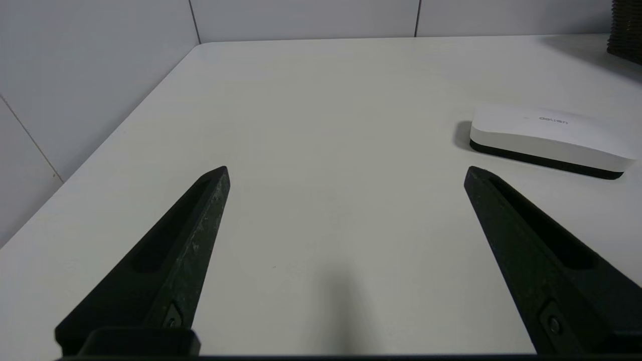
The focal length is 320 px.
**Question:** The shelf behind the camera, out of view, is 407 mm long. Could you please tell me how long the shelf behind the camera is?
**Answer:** 407 mm

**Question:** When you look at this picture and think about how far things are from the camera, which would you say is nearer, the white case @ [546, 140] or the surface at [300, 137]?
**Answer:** the white case @ [546, 140]

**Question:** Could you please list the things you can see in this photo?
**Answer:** There is a white block with a black base, part of a dark mesh object, and two black gripper fingers.

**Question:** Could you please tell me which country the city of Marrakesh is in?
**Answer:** Marrakesh is in Morocco.

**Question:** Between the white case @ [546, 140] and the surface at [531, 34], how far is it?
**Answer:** 42.3 cm

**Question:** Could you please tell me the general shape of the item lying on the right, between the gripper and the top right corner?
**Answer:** Roughly rectangular, with rounded edges

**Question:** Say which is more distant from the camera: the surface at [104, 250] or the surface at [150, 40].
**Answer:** the surface at [150, 40]

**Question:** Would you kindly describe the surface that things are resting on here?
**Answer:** They are on a plain, smooth white surface with grey panels around it.

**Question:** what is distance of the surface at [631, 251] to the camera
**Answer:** 21.8 cm

